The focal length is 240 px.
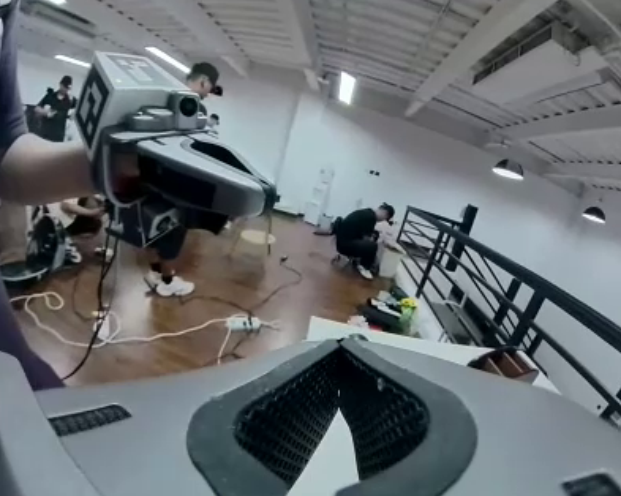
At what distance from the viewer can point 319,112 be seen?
430.5 centimetres

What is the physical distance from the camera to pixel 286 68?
4171 millimetres

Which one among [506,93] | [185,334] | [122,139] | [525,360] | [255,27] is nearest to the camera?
[122,139]

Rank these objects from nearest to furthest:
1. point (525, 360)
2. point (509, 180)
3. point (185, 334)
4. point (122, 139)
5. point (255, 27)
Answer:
point (122, 139) → point (525, 360) → point (185, 334) → point (255, 27) → point (509, 180)

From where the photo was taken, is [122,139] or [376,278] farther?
[376,278]

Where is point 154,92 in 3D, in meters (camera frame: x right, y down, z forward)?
(-0.135, -0.126, 0.159)

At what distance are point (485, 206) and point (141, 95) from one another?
5652 mm

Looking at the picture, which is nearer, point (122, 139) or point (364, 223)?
point (122, 139)

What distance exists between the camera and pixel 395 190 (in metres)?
4.566

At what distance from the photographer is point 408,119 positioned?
162.05 inches

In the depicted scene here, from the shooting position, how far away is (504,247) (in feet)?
14.072

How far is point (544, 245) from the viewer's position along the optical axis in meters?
4.058

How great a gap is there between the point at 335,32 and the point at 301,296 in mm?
3326

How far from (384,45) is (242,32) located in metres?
2.356

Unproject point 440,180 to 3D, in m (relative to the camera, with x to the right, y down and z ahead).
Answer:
(2.651, -1.357, 4.319)

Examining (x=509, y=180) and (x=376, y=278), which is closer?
(x=376, y=278)

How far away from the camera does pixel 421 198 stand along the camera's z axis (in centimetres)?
449.2

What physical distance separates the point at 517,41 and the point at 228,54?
4.476m

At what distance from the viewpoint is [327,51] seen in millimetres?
2996

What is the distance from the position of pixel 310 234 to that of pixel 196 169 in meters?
3.962

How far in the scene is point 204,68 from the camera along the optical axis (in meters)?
1.449

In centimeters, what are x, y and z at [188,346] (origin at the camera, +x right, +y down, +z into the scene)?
(-74.1, 60.4, 134.6)

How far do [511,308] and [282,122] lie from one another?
4.876 m
